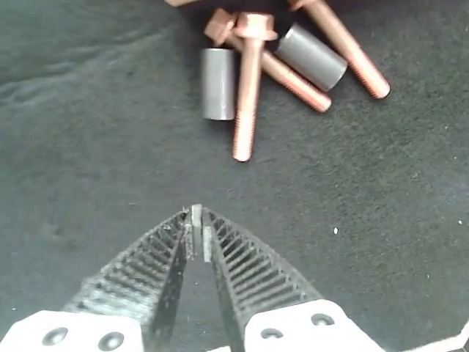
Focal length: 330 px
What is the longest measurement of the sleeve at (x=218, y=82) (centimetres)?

3.5 centimetres.

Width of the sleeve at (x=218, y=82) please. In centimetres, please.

1.8 centimetres.

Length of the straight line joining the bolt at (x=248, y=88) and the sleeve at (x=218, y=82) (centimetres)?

1.5 centimetres.

